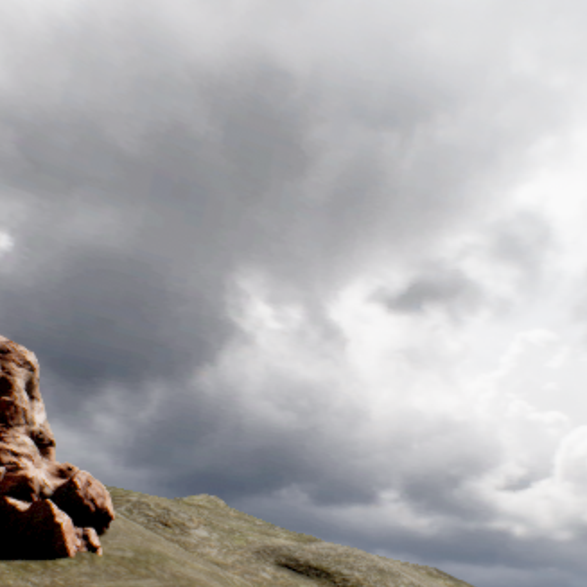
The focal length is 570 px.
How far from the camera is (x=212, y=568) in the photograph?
52.3 feet

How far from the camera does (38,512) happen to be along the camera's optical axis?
1200 centimetres

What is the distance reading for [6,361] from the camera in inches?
706

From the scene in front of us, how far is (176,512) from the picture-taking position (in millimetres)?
40086

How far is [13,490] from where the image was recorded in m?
12.8

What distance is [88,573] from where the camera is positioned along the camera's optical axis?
442 inches

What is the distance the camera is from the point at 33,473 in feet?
44.8

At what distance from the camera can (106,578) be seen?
11.2 meters

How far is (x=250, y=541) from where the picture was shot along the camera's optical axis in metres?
39.4

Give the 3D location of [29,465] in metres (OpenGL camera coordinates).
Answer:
(-6.49, -4.37, -13.94)
